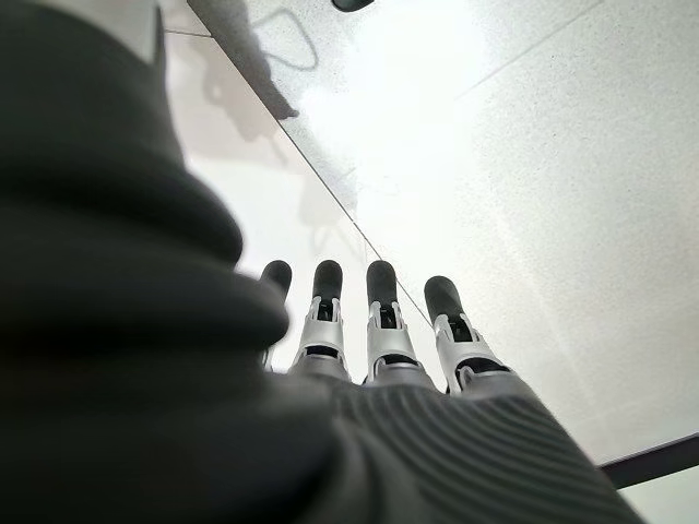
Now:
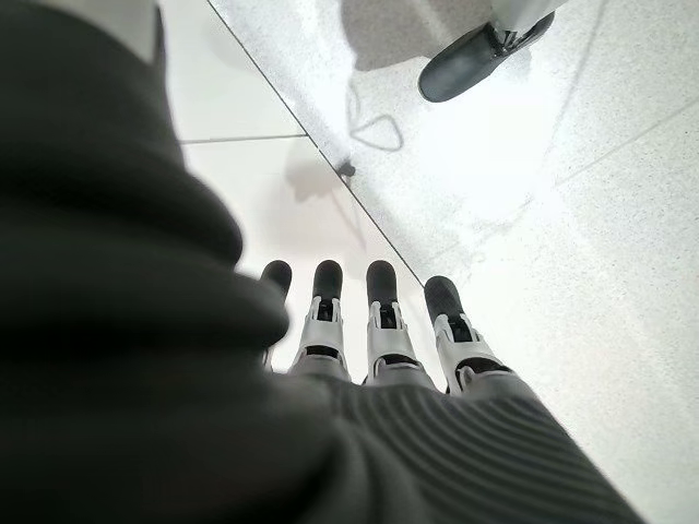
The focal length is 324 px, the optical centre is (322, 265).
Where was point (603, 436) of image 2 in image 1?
[477, 317]
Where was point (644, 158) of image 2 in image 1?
[518, 80]
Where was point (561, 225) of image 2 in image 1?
[452, 142]
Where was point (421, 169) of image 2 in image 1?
[333, 84]
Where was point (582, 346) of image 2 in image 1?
[464, 247]
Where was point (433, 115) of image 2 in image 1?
[344, 27]
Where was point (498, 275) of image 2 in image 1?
[401, 189]
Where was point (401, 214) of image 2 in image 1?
[317, 131]
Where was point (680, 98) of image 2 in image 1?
[552, 23]
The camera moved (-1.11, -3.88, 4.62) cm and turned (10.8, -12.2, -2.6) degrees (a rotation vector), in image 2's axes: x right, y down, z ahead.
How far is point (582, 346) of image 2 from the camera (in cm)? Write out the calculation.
Same point in image 1: (464, 247)
Lens distortion: small
Without the rotation = (464, 247) rotated by (-10.8, 12.2, 2.6) degrees = (558, 319)
Shift in y = 319 − 346 = -27 px
Pixels from centre = 319 − 265 = 54 px
Depth = (focal length × move down − pixels from centre × move ahead) ÷ shift = (324 × (-3.88) − 54 × 4.62) ÷ (-27) = (-1257.12 − 249.48) ÷ (-27) = -1506.6 ÷ (-27) = 55.8 cm
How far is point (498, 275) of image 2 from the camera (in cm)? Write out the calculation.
Same point in image 1: (401, 189)
Lens distortion: small
Without the rotation = (401, 189) rotated by (-10.8, 12.2, 2.6) degrees = (479, 254)
Shift in y = 254 − 275 = -21 px
Pixels from centre = 254 − 265 = -11 px
Depth = (focal length × move down − pixels from centre × move ahead) ÷ shift = (324 × (-3.88) − (-11) × 4.62) ÷ (-21) = (-1257.12 − (-50.82)) ÷ (-21) = -1206.3 ÷ (-21) = 57.4 cm
